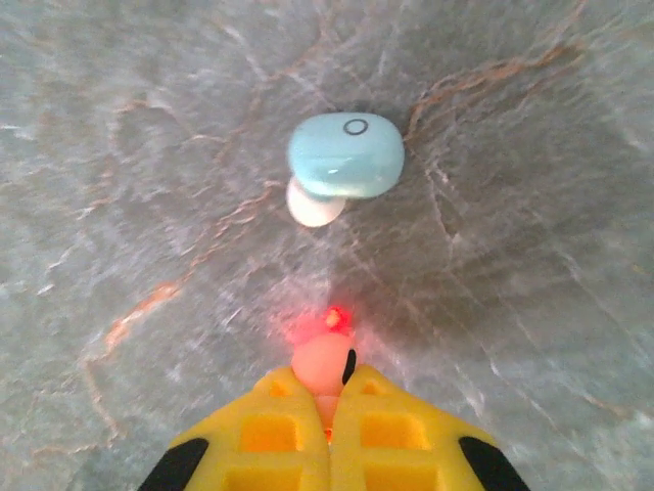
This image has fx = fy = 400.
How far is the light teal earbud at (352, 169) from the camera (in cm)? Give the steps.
Real size ≈ 2.0 cm
Opposite edges: (291, 169), (401, 169)
Size in the image = 401 - 291 = 110 px
Depth = focal length · real size / size in the image = 400 · 2.0 / 110 = 7.3 cm
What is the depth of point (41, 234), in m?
0.130
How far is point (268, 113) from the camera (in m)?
0.084
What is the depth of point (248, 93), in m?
0.084
